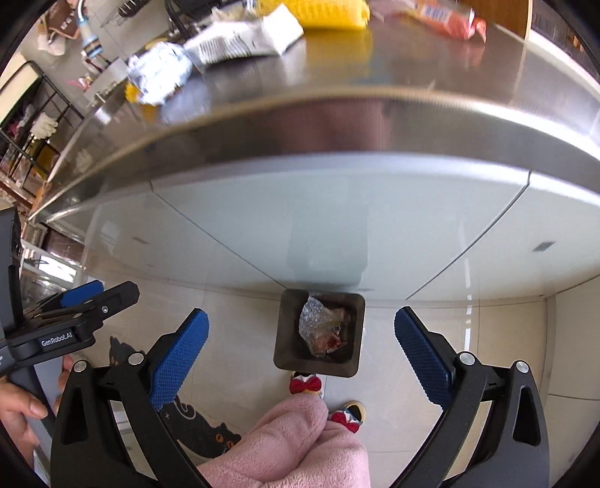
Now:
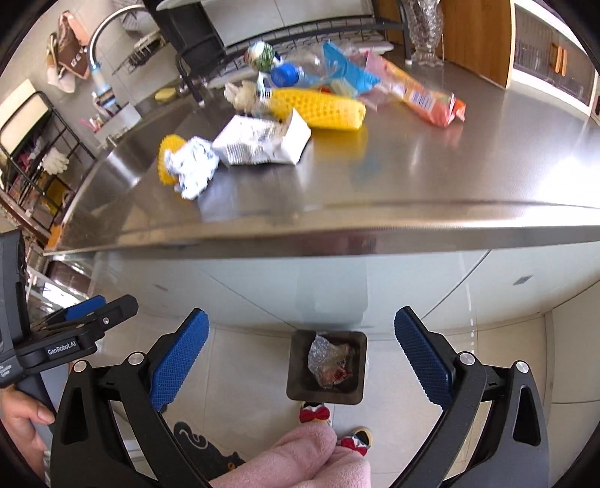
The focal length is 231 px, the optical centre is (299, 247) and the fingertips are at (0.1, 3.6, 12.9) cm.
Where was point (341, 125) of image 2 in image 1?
[340, 22]
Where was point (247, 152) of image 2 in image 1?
[222, 45]
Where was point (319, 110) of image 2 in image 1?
[313, 6]
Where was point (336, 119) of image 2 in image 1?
[334, 15]
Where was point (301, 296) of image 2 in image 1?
[294, 252]
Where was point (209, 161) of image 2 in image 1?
[179, 64]
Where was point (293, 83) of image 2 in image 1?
out of view
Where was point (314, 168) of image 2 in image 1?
[305, 68]
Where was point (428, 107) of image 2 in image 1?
[444, 19]
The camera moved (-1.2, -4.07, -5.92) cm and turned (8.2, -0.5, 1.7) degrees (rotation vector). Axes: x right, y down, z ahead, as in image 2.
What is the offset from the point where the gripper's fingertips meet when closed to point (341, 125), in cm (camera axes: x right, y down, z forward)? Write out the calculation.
In image 1: (340, 22)
Lens distortion: too large to triangulate
Depth ≈ 18.8 cm
Right of the camera ≈ 3.9 cm
Down from the camera ≈ -11.1 cm
Offset = (right, down, depth) - fingertips = (3.9, -11.1, 18.8) - (0.1, 3.6, 12.9) = (3.8, -14.7, 5.9) cm
Is that point where the fingertips would close? no
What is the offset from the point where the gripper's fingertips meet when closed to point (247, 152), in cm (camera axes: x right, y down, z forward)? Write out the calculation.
In image 1: (222, 45)
Lens distortion: too large to triangulate
Depth ≈ 19.1 cm
Right of the camera ≈ -4.6 cm
Down from the camera ≈ -8.4 cm
Offset = (right, down, depth) - fingertips = (-4.6, -8.4, 19.1) - (0.1, 3.6, 12.9) = (-4.7, -12.0, 6.2) cm
Is that point where the fingertips would close? no
